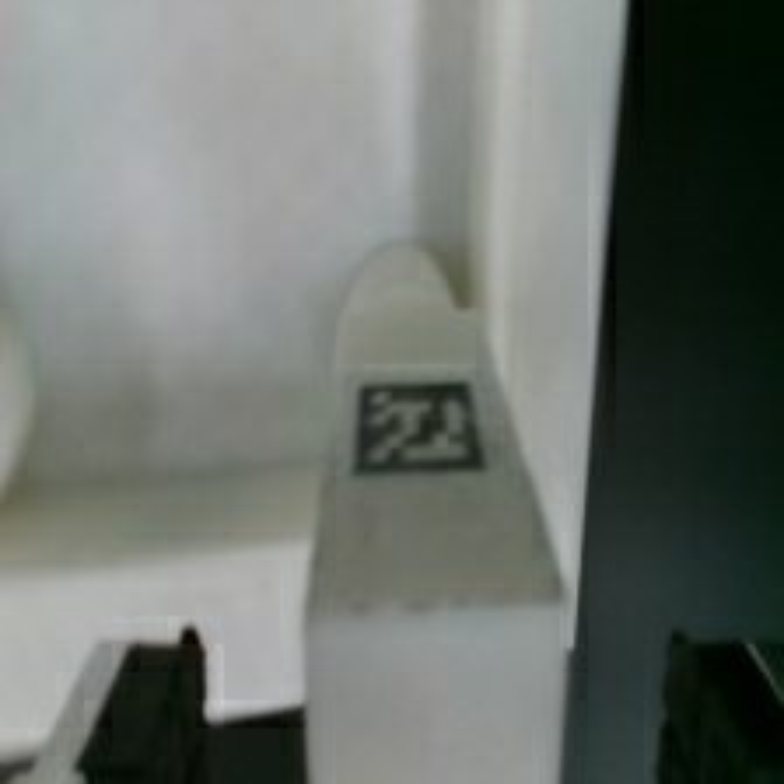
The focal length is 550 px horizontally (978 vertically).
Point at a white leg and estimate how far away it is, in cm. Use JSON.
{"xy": [439, 526], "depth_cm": 7.7}
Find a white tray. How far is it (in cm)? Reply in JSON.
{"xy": [141, 316], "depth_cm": 14.8}
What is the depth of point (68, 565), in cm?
13.4
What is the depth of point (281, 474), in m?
0.16
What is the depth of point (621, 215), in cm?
15.8
